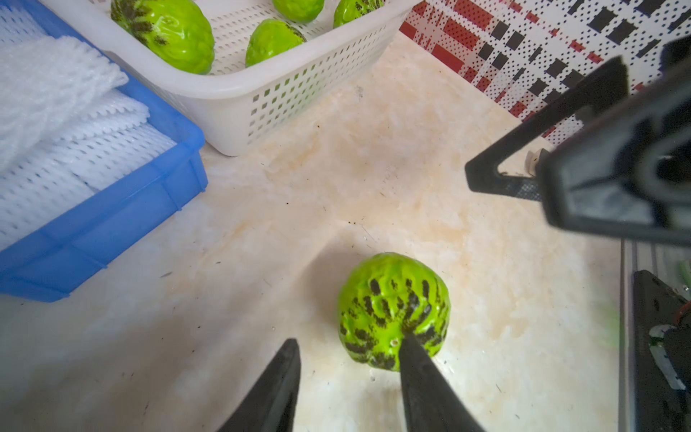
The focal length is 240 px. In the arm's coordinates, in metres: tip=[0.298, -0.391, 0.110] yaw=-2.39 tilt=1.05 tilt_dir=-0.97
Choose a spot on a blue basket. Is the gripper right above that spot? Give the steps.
Blue basket: pixel (68, 248)
Spot straight below the gripper: (316, 363)
Gap right in the picture ≈ -0.143 m
Gap up in the picture ≈ 0.048 m
Picture right, in the arm's axes = (cos(yaw), sin(yaw)) = (cos(-2.39), sin(-2.39)) = (-0.731, -0.683)
Picture up, in the arm's axes = (-sin(yaw), cos(yaw)) = (0.683, -0.731)
Move = gap right × picture right + gap up × picture up = -0.143 × (-0.731, -0.683) + 0.048 × (0.683, -0.731) = (0.137, 0.063) m
New position = tip + move = (0.298, -0.391) + (0.137, 0.063) = (0.435, -0.328) m
Length of the move = √(0.137² + 0.063²) = 0.151 m
Lined up (within 0.02 m)? 0.151 ≥ 0.02, so no
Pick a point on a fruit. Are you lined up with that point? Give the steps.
Fruit: pixel (394, 300)
Spot straight below the gripper: (316, 363)
Gap right in the picture ≈ 0.034 m
Gap up in the picture ≈ 0.027 m
Picture right, in the arm's axes = (cos(yaw), sin(yaw)) = (cos(-2.39), sin(-2.39)) = (-0.731, -0.683)
Picture up, in the arm's axes = (-sin(yaw), cos(yaw)) = (0.683, -0.731)
Move = gap right × picture right + gap up × picture up = 0.034 × (-0.731, -0.683) + 0.027 × (0.683, -0.731) = (-0.006, -0.043) m
New position = tip + move = (0.298, -0.391) + (-0.006, -0.043) = (0.292, -0.434) m
Length of the move = √((-0.006)² + (-0.043)²) = 0.043 m
Lined up (within 0.02 m)? 0.043 ≥ 0.02, so no
